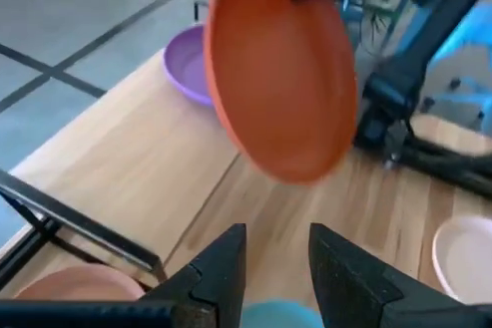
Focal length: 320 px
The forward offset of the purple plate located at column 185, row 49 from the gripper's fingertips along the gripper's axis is 0.42m.
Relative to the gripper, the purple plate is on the left.
